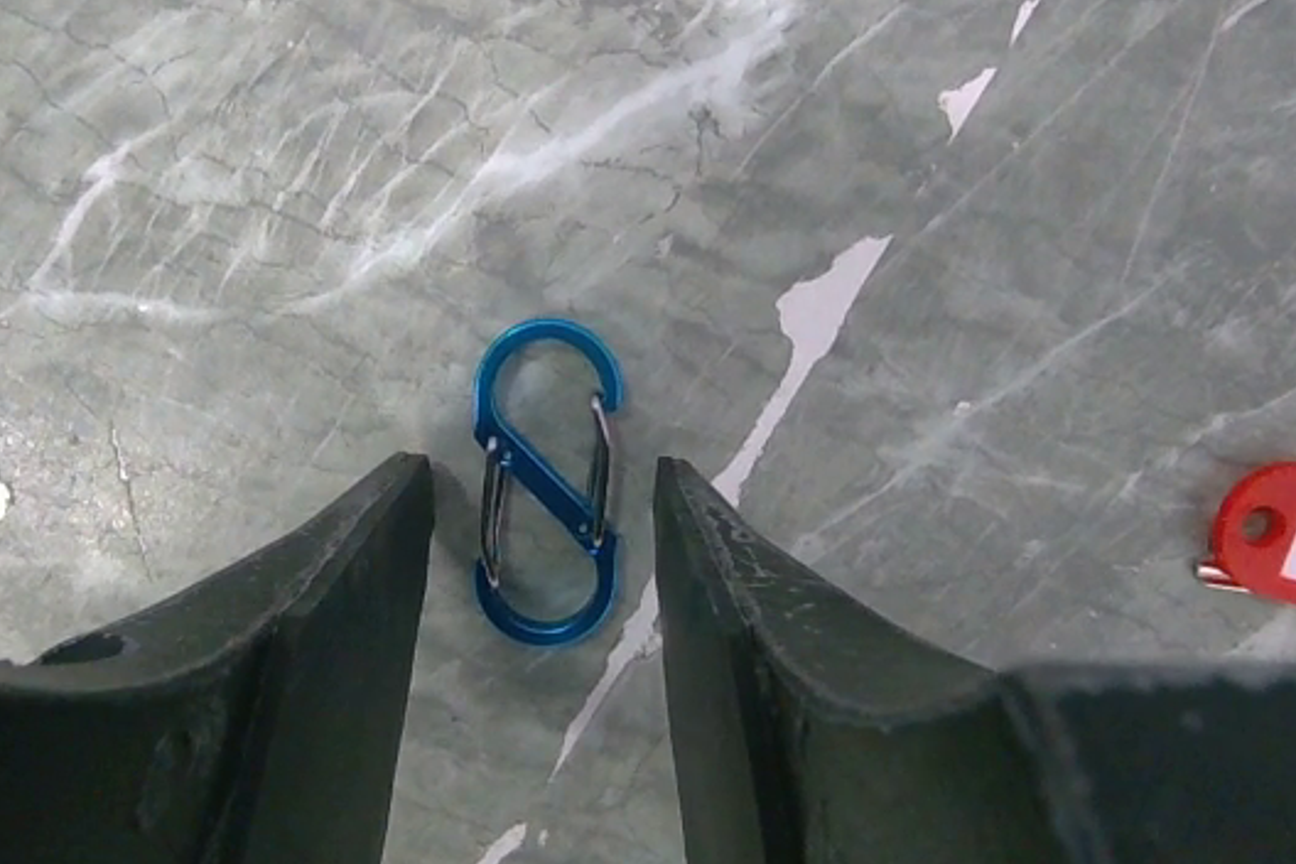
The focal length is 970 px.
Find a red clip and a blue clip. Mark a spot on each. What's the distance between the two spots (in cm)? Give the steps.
Red clip: at (1289, 531), depth ≈ 14.8 cm
Blue clip: at (511, 457), depth ≈ 14.9 cm
Difference across the image ≈ 12.2 cm
Depth difference = 14.9 - 14.8 = 0.1 cm
Distance = √(difference across the image² + depth difference²) = √(12.2² + 0.1²) = 12.2 cm
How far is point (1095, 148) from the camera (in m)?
0.145
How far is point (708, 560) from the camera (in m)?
0.100
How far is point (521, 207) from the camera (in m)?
0.147
